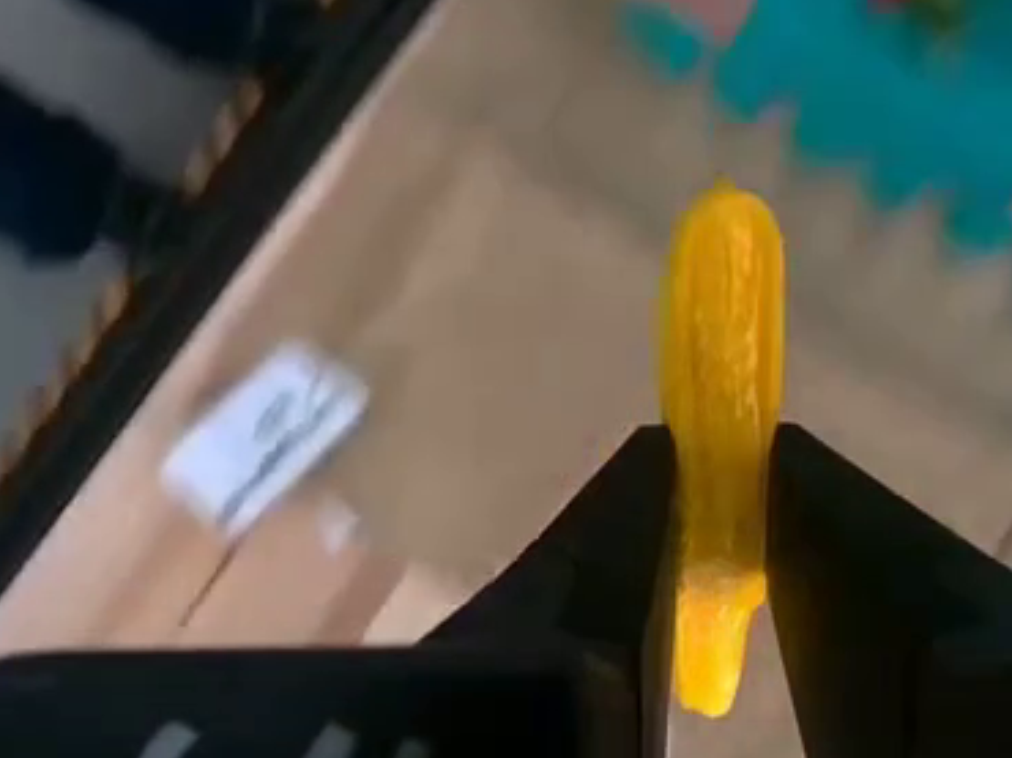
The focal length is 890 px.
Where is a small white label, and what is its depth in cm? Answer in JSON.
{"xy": [277, 422], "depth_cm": 25.5}
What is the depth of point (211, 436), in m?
0.255
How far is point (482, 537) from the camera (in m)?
0.253
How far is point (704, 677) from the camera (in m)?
0.113
